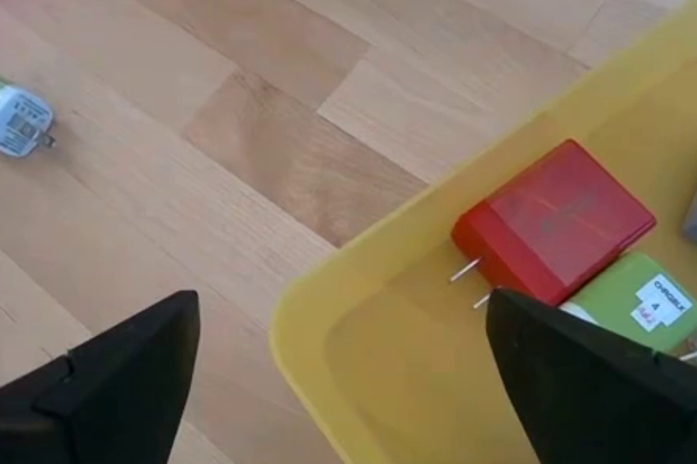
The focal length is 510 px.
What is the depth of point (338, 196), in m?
0.23
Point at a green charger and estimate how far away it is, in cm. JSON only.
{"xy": [633, 300], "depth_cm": 16.9}
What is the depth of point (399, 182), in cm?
22.6
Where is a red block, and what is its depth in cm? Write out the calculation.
Pixel: (552, 227)
Edge pixels: (488, 279), (611, 178)
Size in pixels = √((611 - 488)² + (279 - 178)²) = 159 px
Real size ≈ 5.8 cm
Depth = focal length × real size / size in pixels = 510 × 5.8 / 159 = 18.6 cm
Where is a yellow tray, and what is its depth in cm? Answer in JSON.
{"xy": [378, 346], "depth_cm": 20.4}
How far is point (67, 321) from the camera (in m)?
0.22
